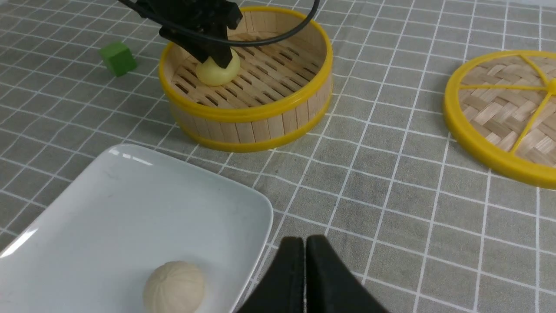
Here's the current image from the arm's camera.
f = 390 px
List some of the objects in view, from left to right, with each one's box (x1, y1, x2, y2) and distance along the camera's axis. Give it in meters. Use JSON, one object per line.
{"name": "white plastic tray", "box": [0, 145, 273, 313], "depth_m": 0.434}
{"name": "green block", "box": [99, 42, 137, 77], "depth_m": 0.578}
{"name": "bamboo steamer basket", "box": [159, 7, 332, 152], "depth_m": 0.503}
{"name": "bamboo steamer basket", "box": [444, 51, 556, 189], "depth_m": 0.454}

